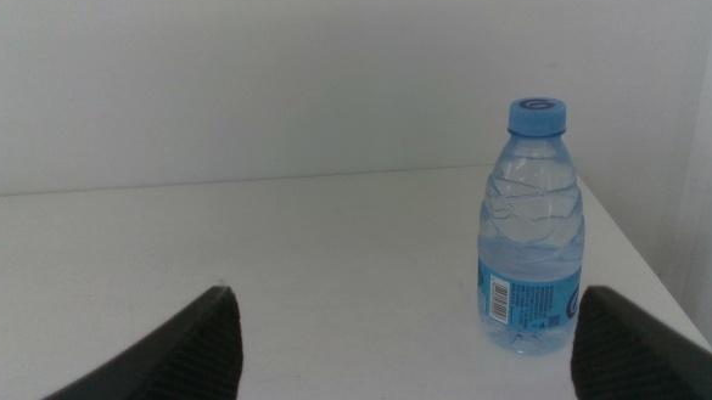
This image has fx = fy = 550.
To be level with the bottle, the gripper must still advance eight inches.
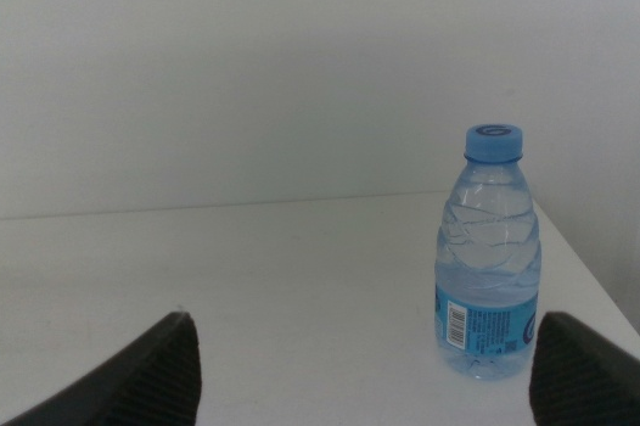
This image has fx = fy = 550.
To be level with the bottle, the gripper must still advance eight inches.
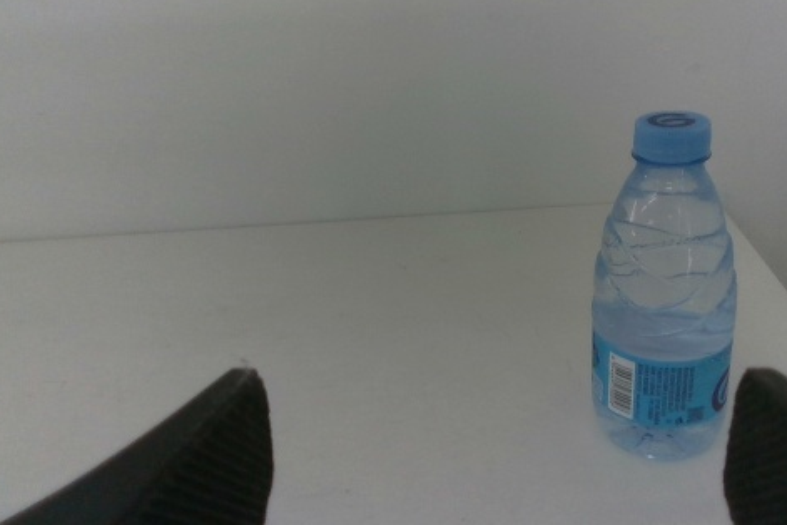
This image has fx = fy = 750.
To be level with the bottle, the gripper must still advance eight inches.
